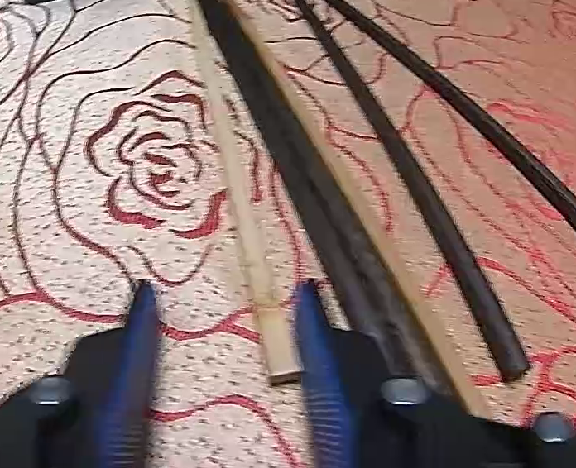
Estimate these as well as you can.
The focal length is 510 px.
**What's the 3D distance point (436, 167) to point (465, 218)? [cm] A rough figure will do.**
about 2 centimeters

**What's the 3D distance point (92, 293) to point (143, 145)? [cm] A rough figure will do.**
about 6 centimeters

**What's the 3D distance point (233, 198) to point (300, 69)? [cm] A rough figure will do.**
about 8 centimeters

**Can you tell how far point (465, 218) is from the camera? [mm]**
about 159 millimeters

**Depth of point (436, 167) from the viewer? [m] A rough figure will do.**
about 0.17 meters

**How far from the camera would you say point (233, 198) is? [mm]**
about 156 millimeters

